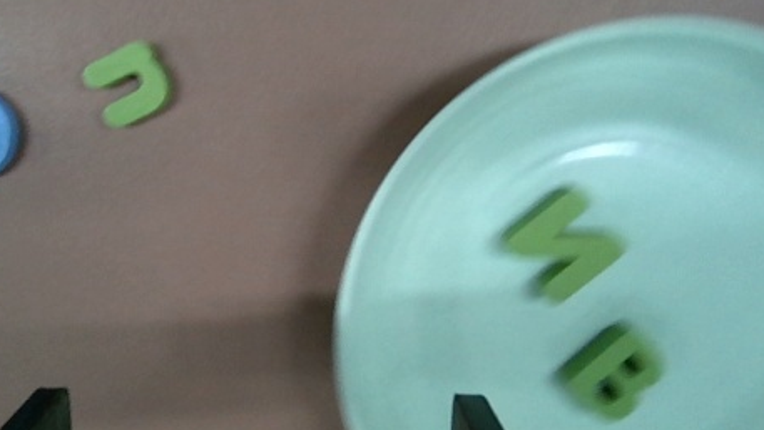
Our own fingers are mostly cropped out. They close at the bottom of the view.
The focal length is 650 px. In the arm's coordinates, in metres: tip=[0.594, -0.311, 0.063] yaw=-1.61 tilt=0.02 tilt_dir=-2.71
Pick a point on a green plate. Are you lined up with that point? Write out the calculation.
Green plate: pixel (689, 122)
Spot straight below the gripper: (272, 332)
Offset right in the image ≈ 0.141 m
Offset up in the image ≈ 0.073 m
Image right, in the arm's axes = (cos(yaw), sin(yaw)) = (cos(-1.61), sin(-1.61)) = (-0.039, -0.999)
Image up, in the arm's axes = (-sin(yaw), cos(yaw)) = (0.999, -0.039)
Move = offset right × image right + offset up × image up = 0.141 × (-0.039, -0.999) + 0.073 × (0.999, -0.039) = (0.067, -0.144) m
Target = tip + move = (0.594, -0.311) + (0.067, -0.144) = (0.661, -0.455) m
Distance to move = √(0.067² + (-0.144)²) = 0.159 m
Lined up (within 0.02 m)? 0.159 ≥ 0.02, so no
